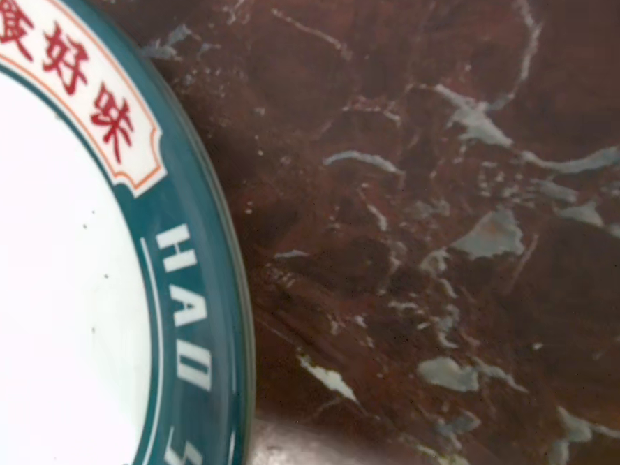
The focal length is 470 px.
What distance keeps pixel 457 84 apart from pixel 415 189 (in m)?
0.024

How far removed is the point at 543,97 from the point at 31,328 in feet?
0.449

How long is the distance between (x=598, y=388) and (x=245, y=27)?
11.3 centimetres

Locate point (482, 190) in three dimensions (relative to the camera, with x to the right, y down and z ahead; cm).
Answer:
(3.7, -0.9, 12.1)

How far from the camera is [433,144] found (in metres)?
0.121

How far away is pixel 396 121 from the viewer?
0.397 feet

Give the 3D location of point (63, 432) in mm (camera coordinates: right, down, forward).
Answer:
(-68, 52, 118)

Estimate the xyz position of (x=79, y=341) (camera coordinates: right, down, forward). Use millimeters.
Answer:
(-62, 27, 116)

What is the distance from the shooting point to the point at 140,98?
95 mm

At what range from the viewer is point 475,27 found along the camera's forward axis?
119 millimetres

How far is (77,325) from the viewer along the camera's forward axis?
4.56 inches

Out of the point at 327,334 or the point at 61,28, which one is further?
the point at 327,334

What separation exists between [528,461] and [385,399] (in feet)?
0.107

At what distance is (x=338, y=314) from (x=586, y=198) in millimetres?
58

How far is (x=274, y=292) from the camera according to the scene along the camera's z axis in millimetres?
125

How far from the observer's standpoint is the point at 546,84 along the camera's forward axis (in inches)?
4.68

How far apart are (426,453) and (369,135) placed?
0.074m

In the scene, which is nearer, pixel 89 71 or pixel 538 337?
pixel 89 71

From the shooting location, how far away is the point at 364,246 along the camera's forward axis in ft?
0.404

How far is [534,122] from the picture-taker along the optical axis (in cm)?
12.0
